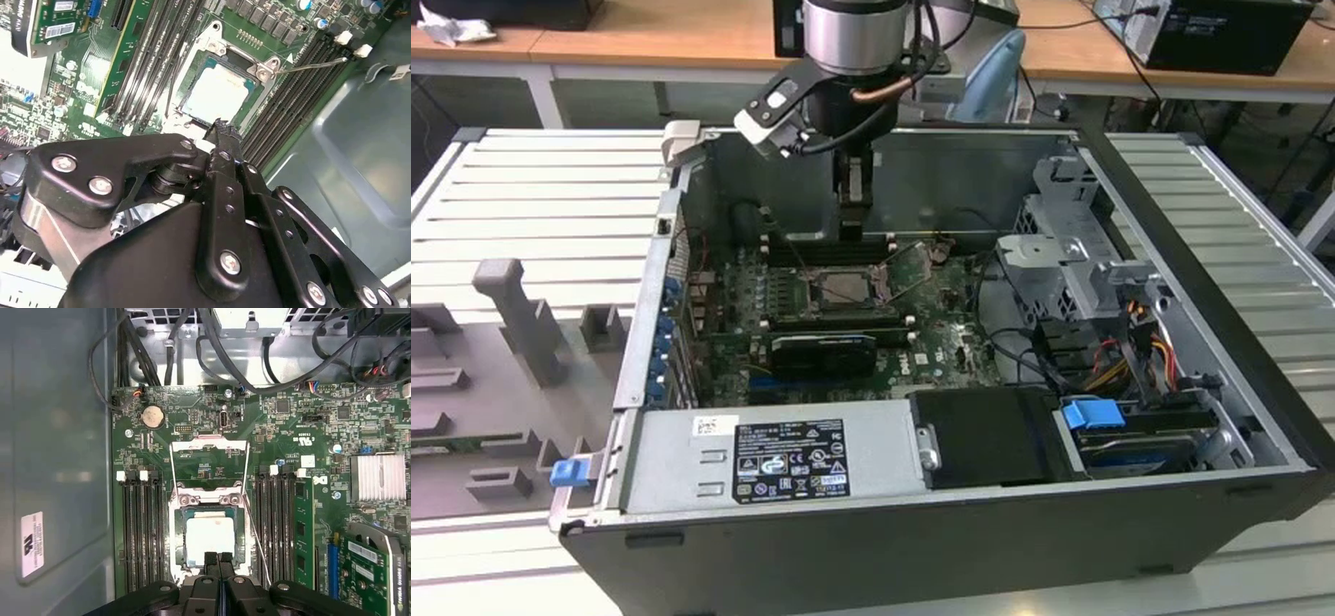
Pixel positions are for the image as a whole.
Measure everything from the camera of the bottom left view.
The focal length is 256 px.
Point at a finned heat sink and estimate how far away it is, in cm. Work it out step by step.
Pixel: (379, 478)
Edges: (351, 478), (405, 477)
Size in the image = sqrt((405 - 351)^2 + (478 - 477)^2) = 54 px
Real size ≈ 4.7 cm
Depth = focal length * real size / size in the image = 256 * 4.7 / 54 = 22.3 cm
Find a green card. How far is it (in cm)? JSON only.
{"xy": [360, 571], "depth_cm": 19.5}
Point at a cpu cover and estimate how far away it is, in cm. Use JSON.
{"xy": [209, 444], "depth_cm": 23.9}
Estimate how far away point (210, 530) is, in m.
0.23
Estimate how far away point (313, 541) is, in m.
0.21
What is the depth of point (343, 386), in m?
0.24
